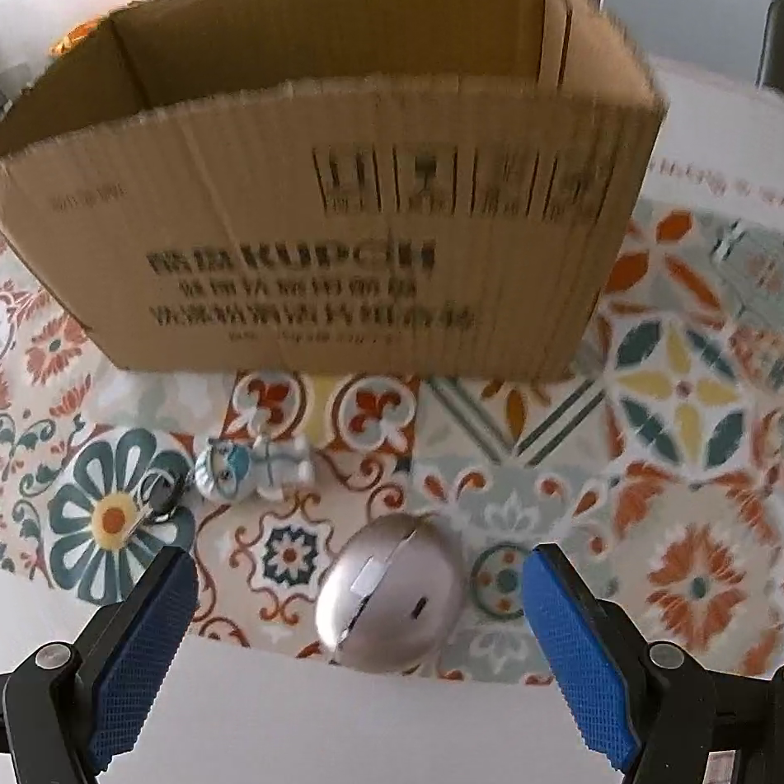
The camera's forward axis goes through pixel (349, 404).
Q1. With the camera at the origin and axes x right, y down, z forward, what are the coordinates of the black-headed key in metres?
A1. (-0.091, 0.037, 0.217)

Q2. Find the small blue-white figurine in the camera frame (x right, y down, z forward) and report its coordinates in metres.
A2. (-0.043, 0.021, 0.206)

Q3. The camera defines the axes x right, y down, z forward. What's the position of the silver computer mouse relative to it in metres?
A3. (0.012, 0.066, 0.169)

